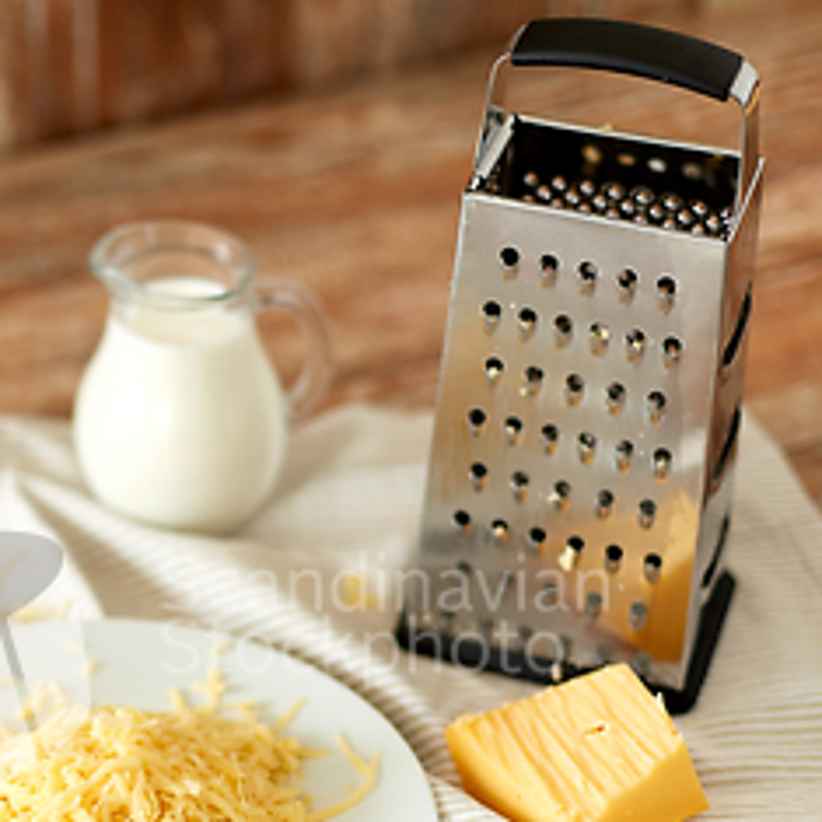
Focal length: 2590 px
How long is the stainless steel box grater near (589, 383)?
A) 69.0cm
B) 38.7cm
C) 21.7cm
Answer: C
Which one's further back, the glass milk jug near (190, 379) or the grater handle near (648, 64)?
A) the glass milk jug
B) the grater handle
Answer: A
gripper aperture needed for the stainless steel box grater near (589, 383)?
A) 9.8cm
B) 15.1cm
Answer: A
